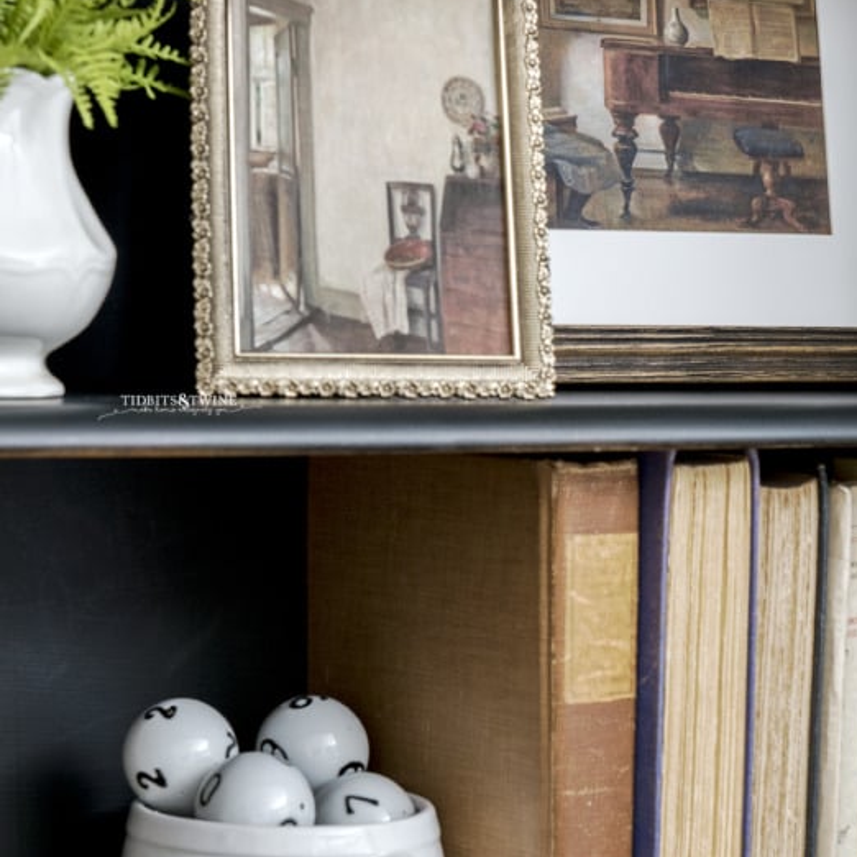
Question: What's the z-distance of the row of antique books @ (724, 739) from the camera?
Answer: 1082 millimetres

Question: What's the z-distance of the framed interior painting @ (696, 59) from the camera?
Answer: 1171 millimetres

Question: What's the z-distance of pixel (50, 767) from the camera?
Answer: 1135 millimetres

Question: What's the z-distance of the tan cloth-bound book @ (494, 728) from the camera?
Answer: 1078 millimetres

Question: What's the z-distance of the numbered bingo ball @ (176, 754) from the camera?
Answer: 1069 millimetres

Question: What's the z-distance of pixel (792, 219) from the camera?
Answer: 1185 millimetres

